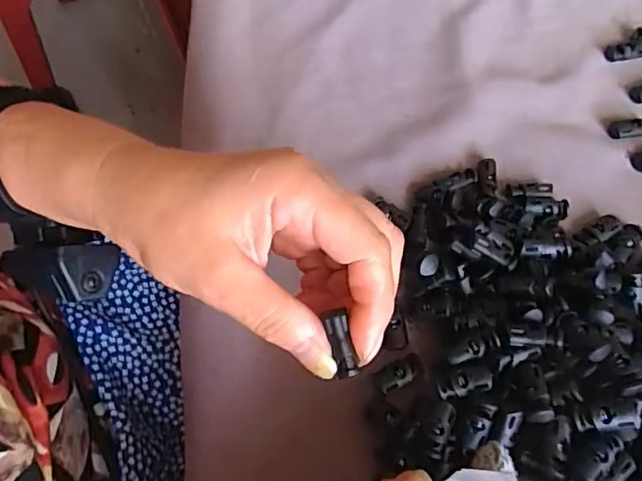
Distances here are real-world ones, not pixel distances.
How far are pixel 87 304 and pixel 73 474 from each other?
0.128 m

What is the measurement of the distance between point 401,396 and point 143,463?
0.610ft

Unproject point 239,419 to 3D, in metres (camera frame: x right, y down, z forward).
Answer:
(-0.043, 0.094, 0.285)

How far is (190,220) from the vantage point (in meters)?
0.202

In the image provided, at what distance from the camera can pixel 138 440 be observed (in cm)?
35.9

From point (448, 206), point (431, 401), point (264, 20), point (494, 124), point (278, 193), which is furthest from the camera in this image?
point (264, 20)

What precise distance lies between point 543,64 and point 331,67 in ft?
0.491

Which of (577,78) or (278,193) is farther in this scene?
(577,78)

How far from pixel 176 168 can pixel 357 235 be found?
3.04 inches

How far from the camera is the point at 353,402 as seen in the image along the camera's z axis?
0.281m

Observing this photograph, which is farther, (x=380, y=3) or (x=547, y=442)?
(x=380, y=3)

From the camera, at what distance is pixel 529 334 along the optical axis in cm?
26.3

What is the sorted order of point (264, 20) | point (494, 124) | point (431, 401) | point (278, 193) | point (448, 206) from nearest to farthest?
point (278, 193)
point (431, 401)
point (448, 206)
point (494, 124)
point (264, 20)

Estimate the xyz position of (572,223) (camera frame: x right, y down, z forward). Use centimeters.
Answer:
(15.3, -1.0, 32.8)

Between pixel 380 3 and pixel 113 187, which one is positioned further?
pixel 380 3

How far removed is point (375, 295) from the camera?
0.202 meters

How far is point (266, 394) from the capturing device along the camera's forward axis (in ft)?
0.944

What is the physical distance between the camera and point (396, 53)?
1.280ft

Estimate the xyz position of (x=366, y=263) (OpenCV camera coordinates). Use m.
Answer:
(0.017, 0.009, 0.200)

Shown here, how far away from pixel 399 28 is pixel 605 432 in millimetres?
298

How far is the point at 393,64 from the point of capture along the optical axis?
0.387 metres

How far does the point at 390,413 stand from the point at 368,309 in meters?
0.098

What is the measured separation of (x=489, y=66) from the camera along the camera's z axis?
0.381 meters
